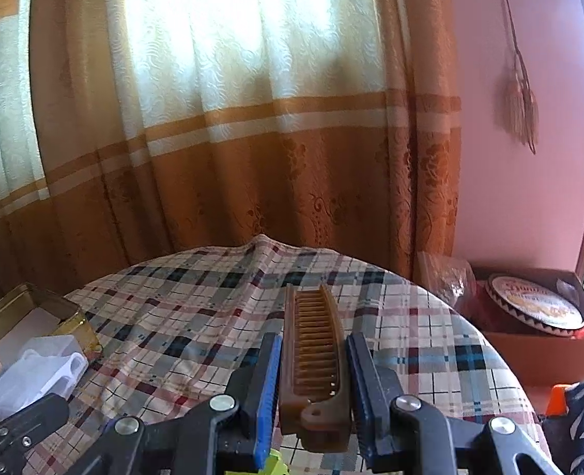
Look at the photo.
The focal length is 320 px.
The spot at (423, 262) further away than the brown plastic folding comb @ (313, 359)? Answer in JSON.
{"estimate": true}
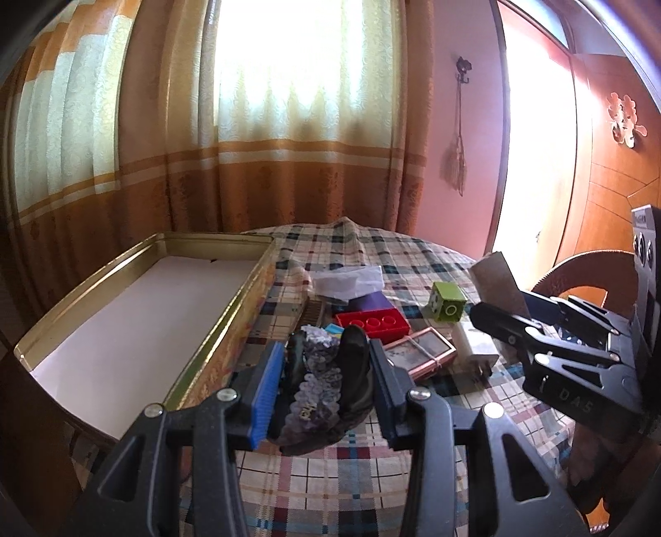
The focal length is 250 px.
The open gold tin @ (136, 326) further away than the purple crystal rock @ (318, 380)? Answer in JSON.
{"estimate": true}
